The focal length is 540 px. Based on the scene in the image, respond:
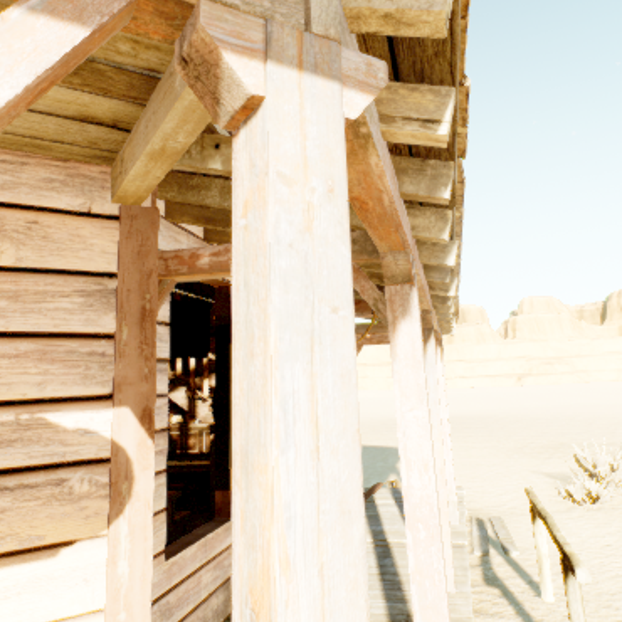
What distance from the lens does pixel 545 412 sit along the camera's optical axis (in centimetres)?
3304

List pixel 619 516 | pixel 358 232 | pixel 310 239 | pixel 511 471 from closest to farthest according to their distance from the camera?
pixel 310 239 < pixel 358 232 < pixel 619 516 < pixel 511 471

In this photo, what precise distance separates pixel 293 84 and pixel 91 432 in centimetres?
182

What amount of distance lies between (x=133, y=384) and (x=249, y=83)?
1731mm

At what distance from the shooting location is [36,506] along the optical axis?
2195 millimetres

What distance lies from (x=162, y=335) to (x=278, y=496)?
3.46 metres

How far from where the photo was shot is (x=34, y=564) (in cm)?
217

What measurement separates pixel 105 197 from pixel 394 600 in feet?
14.5

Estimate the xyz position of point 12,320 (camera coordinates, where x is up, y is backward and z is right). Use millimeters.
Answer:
(-24, -2219, -1195)

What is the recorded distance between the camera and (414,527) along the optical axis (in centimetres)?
286

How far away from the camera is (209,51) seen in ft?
3.19

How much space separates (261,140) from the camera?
100 centimetres

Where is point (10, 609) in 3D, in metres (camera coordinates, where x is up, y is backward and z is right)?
(-1.07, -2.12, -1.09)

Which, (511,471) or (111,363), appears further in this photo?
(511,471)

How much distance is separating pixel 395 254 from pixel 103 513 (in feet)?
5.98

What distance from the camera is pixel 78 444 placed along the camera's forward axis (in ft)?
7.51

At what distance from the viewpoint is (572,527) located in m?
8.66

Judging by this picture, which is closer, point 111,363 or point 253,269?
point 253,269

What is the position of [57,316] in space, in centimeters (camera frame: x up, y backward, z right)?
(-1, -230, -105)

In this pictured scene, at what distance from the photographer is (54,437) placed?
2.25 meters

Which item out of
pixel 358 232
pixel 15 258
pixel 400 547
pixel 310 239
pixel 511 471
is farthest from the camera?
pixel 511 471

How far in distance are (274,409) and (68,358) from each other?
169 cm

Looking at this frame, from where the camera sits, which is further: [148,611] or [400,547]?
[400,547]
